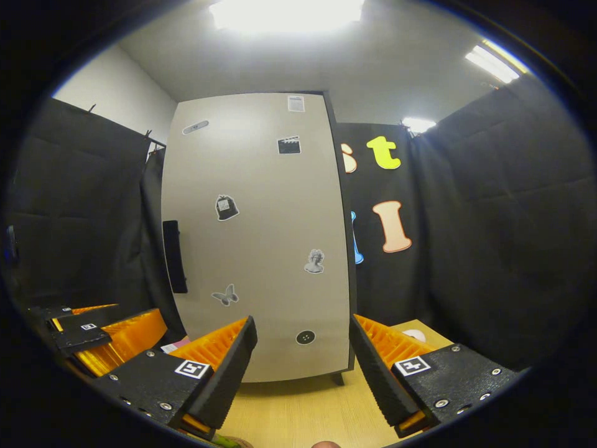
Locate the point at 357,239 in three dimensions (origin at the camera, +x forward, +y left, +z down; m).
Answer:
(0.916, -0.281, 0.085)

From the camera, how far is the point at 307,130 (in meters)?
0.37

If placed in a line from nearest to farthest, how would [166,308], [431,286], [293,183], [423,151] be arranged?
[293,183] < [166,308] < [431,286] < [423,151]

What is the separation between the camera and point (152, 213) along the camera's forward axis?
26.17 inches

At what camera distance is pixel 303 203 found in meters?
0.35

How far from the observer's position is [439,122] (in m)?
0.82

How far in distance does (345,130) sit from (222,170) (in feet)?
3.64

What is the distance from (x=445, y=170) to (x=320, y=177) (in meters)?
0.91

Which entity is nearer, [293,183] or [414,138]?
[293,183]

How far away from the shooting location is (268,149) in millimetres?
342

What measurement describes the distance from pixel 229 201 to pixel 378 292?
0.81m

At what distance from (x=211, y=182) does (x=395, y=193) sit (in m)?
0.95

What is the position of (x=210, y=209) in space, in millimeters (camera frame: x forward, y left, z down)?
(305, 146, -28)

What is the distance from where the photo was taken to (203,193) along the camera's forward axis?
303 mm

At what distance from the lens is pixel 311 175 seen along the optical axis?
361mm

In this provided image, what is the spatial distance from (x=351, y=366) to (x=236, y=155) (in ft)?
1.91

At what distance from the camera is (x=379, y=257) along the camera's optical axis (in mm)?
877

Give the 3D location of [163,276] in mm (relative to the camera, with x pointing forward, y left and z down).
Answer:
(675, 581, 251)

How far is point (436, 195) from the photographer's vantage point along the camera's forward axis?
2.845 ft

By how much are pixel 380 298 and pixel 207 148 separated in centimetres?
93.3

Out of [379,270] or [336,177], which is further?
[379,270]

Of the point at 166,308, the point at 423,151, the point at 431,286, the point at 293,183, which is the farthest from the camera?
the point at 423,151

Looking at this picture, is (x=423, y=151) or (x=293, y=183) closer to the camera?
(x=293, y=183)
